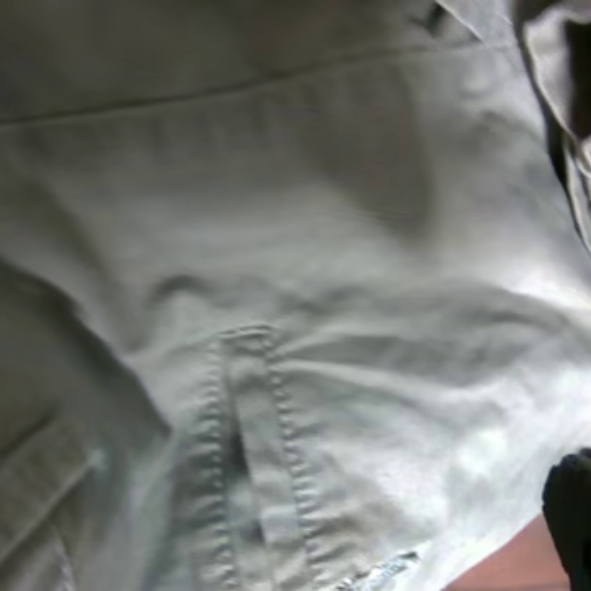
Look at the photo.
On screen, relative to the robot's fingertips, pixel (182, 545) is lower.
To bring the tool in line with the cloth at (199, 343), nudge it left.
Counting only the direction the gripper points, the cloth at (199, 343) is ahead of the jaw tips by 5.2 centimeters.
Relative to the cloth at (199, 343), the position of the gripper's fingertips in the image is lower.
